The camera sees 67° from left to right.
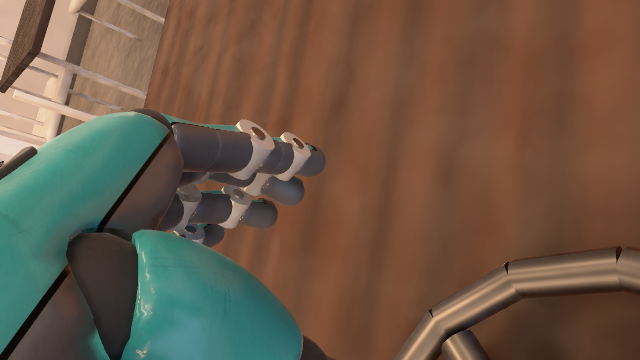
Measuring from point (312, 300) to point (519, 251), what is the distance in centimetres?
11.4

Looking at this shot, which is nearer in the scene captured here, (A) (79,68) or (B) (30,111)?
(A) (79,68)

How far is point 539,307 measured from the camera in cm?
16.7

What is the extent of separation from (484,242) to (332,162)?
0.343 ft

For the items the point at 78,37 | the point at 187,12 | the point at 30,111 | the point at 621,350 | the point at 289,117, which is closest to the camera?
the point at 621,350

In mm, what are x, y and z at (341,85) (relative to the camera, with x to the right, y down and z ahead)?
(13, -55, 281)

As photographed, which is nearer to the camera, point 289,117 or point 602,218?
point 602,218

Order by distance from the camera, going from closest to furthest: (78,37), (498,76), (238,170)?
(238,170), (498,76), (78,37)

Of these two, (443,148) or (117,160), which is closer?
(117,160)

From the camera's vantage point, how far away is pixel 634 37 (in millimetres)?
167

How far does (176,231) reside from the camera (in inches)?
5.03

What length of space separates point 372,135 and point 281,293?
0.337 feet

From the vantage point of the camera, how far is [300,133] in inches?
11.76

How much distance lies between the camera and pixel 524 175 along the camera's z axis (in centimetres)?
18.4

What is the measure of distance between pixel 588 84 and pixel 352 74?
13.1 centimetres

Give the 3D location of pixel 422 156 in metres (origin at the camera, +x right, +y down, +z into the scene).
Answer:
(0.047, -0.011, 0.223)

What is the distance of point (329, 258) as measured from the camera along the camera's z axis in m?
0.251

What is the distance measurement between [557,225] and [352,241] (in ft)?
0.327

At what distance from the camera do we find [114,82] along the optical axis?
264.9 centimetres

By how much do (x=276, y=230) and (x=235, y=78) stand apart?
5.93 inches

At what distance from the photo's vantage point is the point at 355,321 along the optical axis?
8.93 inches

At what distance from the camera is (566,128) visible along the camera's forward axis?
17.6cm

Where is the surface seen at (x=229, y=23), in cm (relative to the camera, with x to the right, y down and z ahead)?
(-7.9, -13.6, 42.0)
